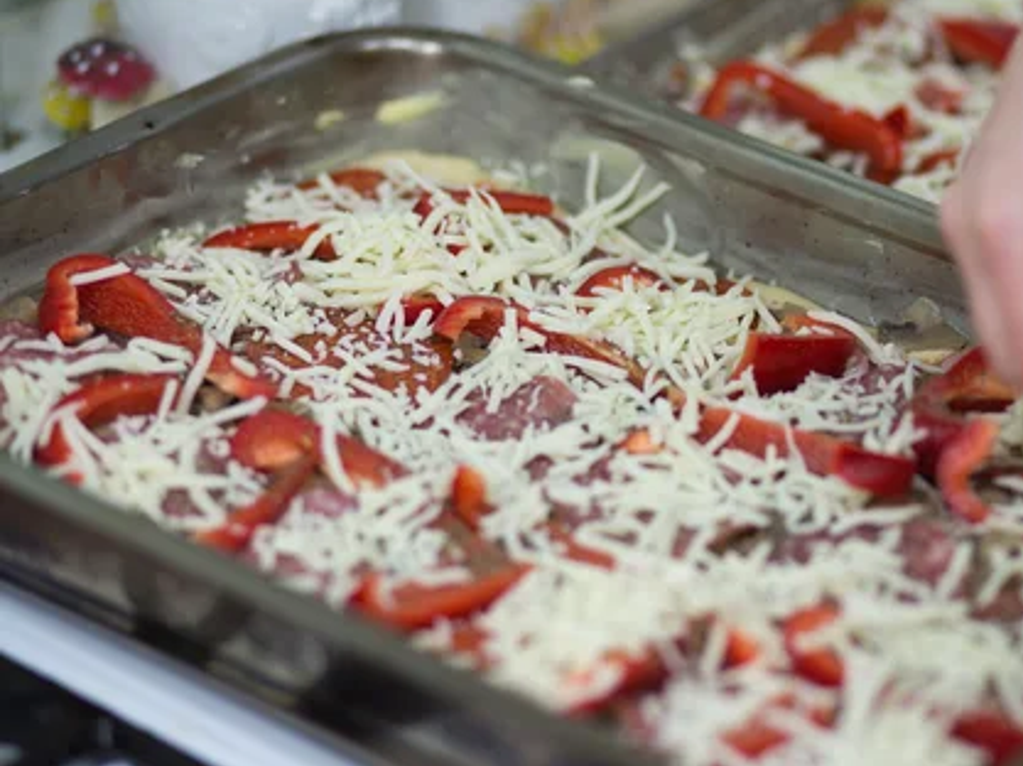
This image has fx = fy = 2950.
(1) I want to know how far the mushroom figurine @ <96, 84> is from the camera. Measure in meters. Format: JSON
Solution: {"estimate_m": 1.044}
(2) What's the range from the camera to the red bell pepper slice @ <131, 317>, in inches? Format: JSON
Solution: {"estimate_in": 36.1}
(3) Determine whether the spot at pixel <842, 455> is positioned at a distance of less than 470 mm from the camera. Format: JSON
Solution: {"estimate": false}
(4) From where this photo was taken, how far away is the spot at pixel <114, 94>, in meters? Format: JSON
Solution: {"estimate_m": 1.048}
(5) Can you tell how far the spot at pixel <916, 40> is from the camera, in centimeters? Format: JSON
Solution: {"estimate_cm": 119.7}
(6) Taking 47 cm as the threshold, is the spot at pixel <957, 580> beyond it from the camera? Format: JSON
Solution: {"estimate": true}
